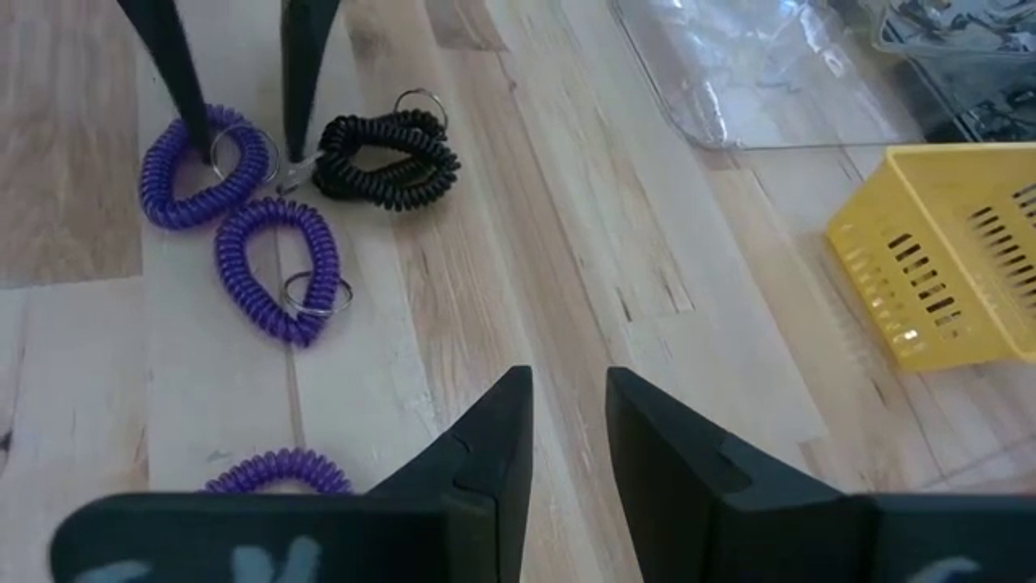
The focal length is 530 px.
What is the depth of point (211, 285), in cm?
18.4
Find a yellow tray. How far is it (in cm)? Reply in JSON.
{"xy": [933, 227], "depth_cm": 23.8}
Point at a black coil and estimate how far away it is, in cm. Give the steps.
Location: (405, 185)
Edges: (318, 160), (457, 160)
Size in pixels = 457 - 318 = 139 px
True size ≈ 5.6 cm
Distance = focal length * true size / size in pixels = 530 * 5.6 / 139 = 21.4 cm
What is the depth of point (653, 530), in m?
0.079
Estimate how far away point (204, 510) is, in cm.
3.5
